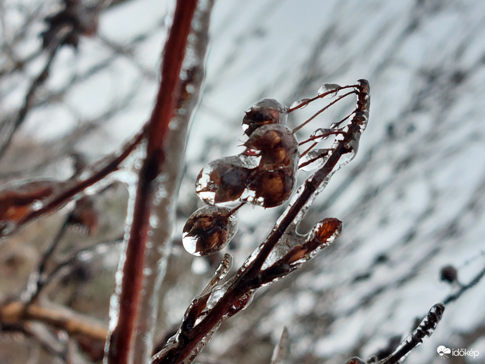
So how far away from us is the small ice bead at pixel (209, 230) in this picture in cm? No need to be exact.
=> around 8 cm
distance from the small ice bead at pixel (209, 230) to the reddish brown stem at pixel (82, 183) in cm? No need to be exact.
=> around 3 cm
